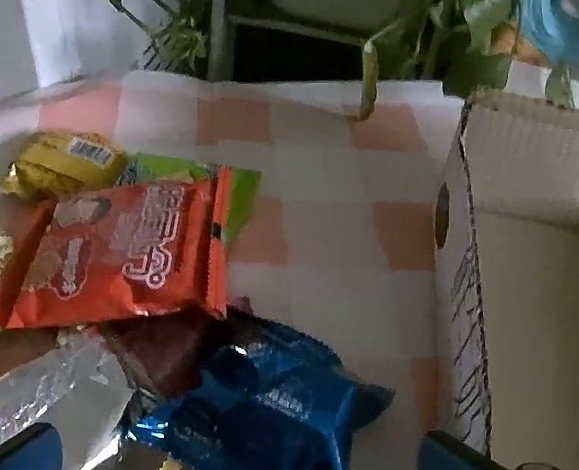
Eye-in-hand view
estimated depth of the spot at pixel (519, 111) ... 27.4 cm.
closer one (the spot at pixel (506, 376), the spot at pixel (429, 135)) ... The spot at pixel (506, 376).
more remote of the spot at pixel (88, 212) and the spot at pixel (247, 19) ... The spot at pixel (247, 19).
